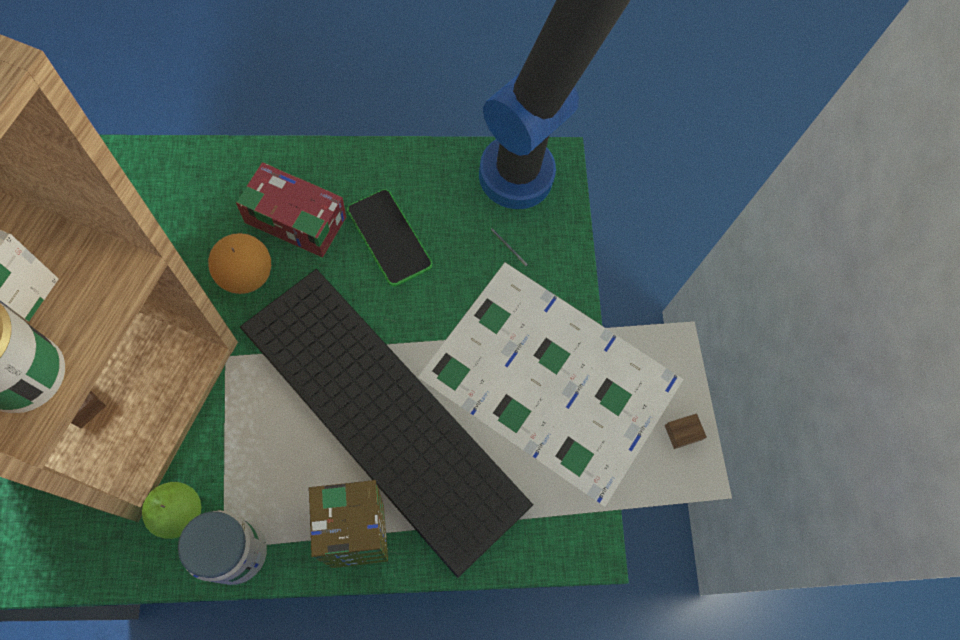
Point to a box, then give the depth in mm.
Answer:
[347, 524], 785 mm

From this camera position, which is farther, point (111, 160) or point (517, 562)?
point (517, 562)

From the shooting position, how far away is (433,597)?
1.69m

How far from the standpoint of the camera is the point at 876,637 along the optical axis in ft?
5.66

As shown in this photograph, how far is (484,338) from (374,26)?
145.9 centimetres

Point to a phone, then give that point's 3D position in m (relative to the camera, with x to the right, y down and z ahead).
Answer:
(389,237), at (-0.128, -0.117, 1.110)

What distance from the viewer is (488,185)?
112.5 centimetres

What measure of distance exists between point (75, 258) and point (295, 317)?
1.080 feet

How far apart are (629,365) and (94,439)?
2.291 ft

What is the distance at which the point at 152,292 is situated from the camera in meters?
0.91

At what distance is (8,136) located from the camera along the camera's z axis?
0.63m

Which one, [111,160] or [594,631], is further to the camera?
[594,631]

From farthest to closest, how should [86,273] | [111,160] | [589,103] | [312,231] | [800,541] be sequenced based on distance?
[589,103] → [800,541] → [312,231] → [86,273] → [111,160]

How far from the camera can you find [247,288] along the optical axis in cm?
103.3

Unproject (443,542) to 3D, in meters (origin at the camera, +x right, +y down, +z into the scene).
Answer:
(-0.045, 0.273, 0.959)

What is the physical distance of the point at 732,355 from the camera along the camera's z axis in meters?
1.53

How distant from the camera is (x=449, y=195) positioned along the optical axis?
45.29 inches

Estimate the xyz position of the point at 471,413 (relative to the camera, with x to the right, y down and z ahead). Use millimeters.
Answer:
(-11, 124, 1036)

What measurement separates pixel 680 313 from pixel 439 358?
3.068 feet
